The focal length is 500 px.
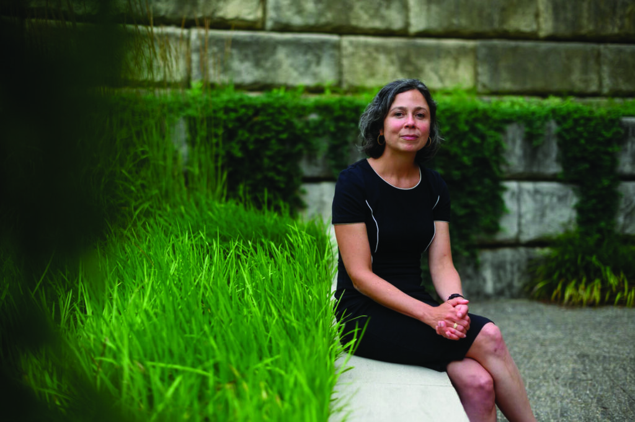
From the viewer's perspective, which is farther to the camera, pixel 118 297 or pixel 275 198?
pixel 275 198

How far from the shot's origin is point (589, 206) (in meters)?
4.41

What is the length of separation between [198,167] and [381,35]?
248cm

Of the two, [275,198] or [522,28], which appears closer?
[275,198]

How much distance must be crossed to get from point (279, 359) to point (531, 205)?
3733mm

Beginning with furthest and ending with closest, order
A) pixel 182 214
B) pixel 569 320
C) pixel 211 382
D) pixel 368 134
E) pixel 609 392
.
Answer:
pixel 569 320 → pixel 182 214 → pixel 609 392 → pixel 368 134 → pixel 211 382

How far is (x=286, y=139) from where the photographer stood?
407cm

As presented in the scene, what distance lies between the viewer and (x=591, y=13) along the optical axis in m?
5.12

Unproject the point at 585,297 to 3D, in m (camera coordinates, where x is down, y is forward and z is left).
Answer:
(0.70, 4.09, -2.17)

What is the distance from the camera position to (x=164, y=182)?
3.12 m

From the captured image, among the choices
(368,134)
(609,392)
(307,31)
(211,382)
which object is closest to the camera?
(211,382)

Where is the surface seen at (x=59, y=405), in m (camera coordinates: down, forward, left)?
(0.42, 1.08, 0.55)

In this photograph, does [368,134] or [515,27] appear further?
[515,27]

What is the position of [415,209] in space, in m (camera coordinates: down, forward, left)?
(-0.01, 2.00, -0.39)

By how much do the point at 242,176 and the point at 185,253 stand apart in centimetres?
198

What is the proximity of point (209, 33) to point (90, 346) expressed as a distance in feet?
12.6

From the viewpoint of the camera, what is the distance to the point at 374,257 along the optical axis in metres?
2.02

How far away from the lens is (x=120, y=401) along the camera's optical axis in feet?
3.28

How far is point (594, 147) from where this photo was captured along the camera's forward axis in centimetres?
434

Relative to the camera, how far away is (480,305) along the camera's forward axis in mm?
4281

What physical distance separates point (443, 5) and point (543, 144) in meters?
1.70

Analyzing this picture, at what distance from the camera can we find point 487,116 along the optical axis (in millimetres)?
4316

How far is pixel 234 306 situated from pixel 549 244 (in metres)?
3.77
